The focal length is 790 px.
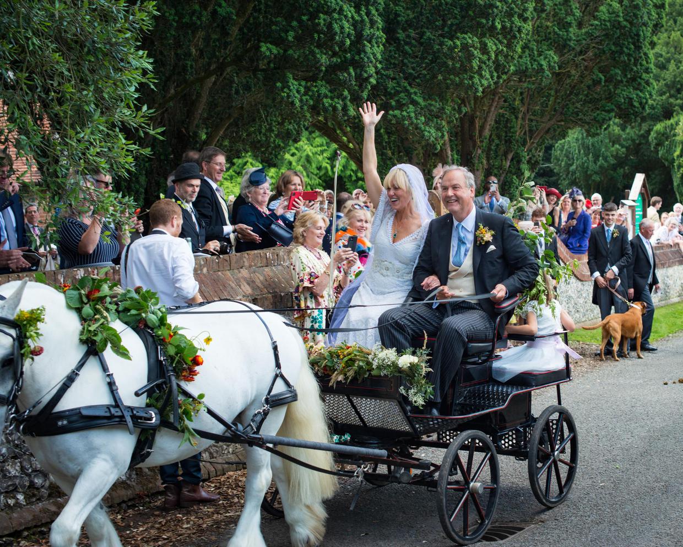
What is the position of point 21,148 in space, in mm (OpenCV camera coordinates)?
(-2641, -1030, 6551)

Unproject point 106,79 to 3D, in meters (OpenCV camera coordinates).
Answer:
(-2.11, -1.74, 7.11)

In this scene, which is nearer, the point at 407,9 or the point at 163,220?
the point at 163,220

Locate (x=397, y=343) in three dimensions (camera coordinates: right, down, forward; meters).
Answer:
(0.41, 0.51, 5.79)

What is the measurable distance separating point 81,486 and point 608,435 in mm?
6024

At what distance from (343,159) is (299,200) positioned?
27833mm

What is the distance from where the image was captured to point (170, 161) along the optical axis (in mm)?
15406

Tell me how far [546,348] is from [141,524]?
136 inches

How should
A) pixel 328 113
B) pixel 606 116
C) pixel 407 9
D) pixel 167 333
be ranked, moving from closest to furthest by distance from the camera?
pixel 167 333 → pixel 328 113 → pixel 407 9 → pixel 606 116

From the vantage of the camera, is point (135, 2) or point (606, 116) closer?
point (135, 2)

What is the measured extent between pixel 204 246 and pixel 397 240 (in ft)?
8.23

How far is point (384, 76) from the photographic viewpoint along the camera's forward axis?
17.5m

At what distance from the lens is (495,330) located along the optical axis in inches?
233

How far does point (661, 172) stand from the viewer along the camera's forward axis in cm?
5222

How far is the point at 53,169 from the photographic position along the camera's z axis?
22.3ft

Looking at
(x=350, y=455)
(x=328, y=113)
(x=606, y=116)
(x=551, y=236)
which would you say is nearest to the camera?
(x=350, y=455)

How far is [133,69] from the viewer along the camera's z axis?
290 inches

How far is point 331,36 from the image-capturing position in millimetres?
14148

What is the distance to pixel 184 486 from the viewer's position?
634 centimetres

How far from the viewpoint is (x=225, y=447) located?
7137 millimetres

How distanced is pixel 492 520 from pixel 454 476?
2.77 ft

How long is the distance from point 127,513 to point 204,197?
11.9 ft

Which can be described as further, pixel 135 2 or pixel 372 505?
pixel 135 2
